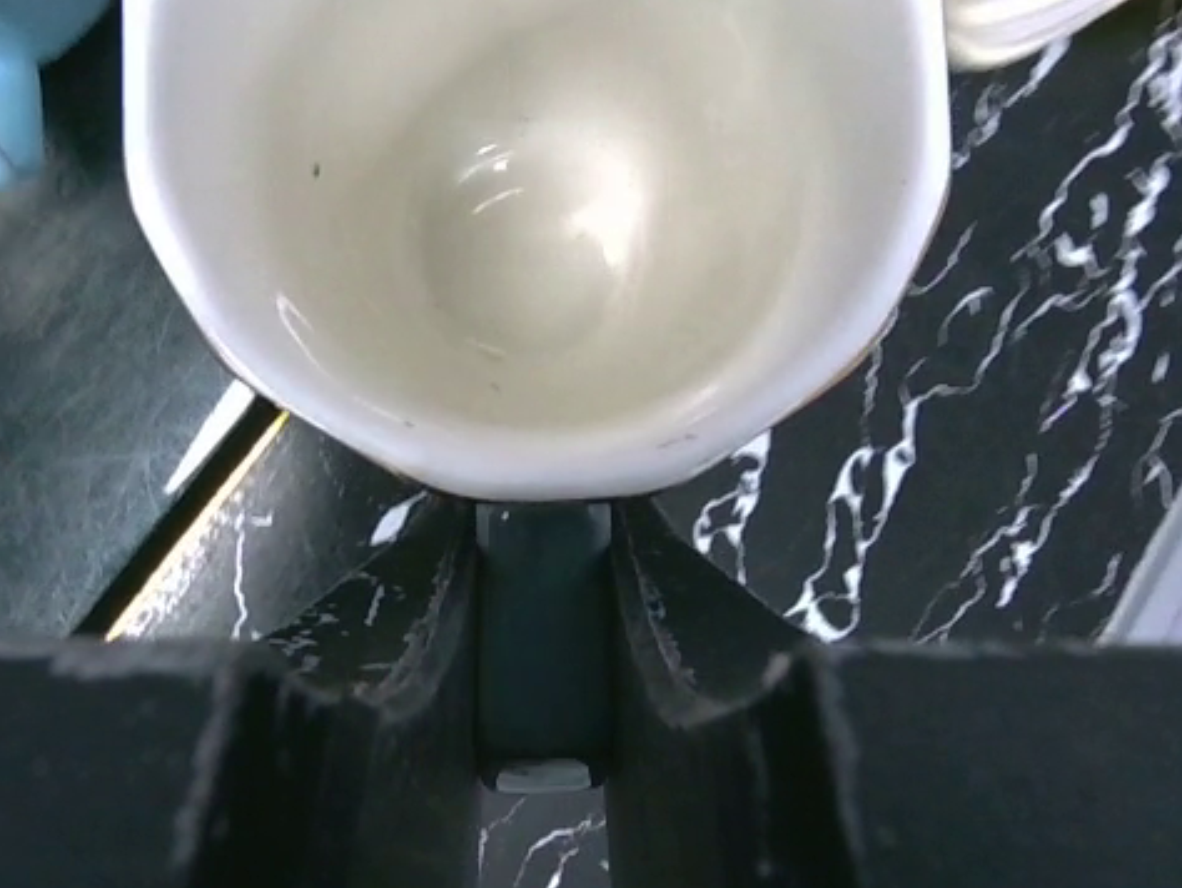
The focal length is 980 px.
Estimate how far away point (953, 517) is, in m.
0.369
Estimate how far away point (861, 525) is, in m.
0.360
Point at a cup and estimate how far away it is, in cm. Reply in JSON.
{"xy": [534, 66], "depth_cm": 14.7}
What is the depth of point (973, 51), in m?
0.318
